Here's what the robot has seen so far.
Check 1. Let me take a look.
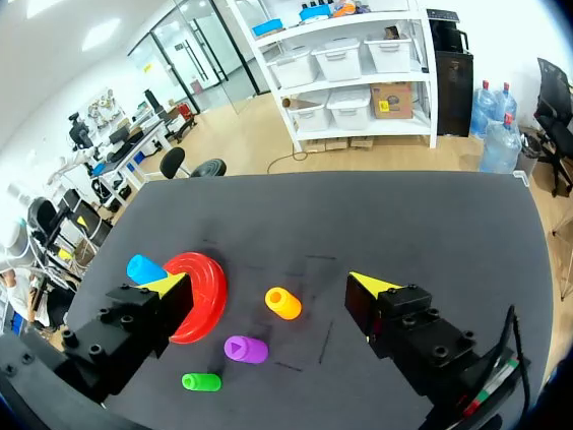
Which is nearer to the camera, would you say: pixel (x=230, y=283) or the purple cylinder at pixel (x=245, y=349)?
purple cylinder at pixel (x=245, y=349)

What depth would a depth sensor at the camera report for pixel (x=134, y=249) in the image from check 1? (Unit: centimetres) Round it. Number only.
49

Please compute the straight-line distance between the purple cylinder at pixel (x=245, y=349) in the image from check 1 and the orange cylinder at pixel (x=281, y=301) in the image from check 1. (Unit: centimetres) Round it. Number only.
7

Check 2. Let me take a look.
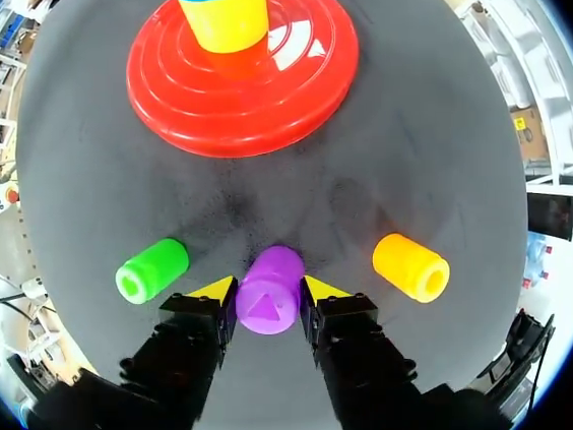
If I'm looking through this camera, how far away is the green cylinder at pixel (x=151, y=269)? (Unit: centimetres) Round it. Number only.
10

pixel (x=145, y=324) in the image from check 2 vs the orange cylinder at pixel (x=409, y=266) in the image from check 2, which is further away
pixel (x=145, y=324) in the image from check 2

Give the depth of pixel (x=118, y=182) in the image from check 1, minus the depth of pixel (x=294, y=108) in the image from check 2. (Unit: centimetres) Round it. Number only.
295

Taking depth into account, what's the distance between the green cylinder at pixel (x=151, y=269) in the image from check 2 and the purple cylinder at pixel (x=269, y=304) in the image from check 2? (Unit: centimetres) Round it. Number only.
7

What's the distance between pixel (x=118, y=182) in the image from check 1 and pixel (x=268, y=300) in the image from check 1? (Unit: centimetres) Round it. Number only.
423

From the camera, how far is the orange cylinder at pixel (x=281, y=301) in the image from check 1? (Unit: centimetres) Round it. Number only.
23

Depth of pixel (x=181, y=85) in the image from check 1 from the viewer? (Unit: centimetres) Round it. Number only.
354

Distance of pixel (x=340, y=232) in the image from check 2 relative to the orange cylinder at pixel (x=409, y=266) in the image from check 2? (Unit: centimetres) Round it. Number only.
5

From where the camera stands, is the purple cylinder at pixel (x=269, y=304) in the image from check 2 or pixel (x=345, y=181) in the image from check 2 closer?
purple cylinder at pixel (x=269, y=304) in the image from check 2

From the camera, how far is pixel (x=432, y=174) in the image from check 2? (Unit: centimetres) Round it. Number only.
14

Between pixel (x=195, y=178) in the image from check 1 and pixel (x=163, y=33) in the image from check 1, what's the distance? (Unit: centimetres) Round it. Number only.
460

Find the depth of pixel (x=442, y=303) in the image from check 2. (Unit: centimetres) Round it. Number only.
15

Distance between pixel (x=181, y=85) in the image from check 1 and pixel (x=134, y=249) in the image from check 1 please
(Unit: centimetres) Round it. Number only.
452

